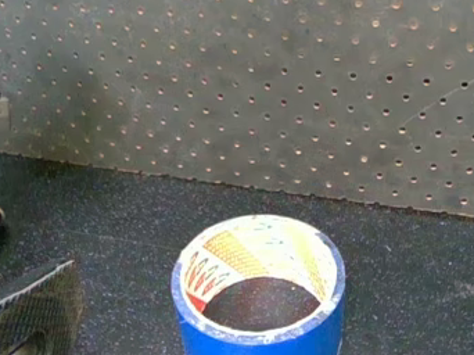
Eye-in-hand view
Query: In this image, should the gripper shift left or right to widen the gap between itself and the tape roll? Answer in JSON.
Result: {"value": "right"}
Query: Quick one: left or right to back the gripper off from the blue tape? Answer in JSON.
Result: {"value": "right"}
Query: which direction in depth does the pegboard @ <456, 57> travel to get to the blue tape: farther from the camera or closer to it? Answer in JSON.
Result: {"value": "closer"}
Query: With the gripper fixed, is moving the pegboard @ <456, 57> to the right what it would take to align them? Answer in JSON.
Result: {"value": false}
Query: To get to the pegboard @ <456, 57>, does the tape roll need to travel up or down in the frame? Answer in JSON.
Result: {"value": "up"}
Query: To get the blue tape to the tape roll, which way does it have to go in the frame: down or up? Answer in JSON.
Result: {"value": "up"}
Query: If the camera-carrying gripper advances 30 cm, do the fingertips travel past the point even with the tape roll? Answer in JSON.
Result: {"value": true}
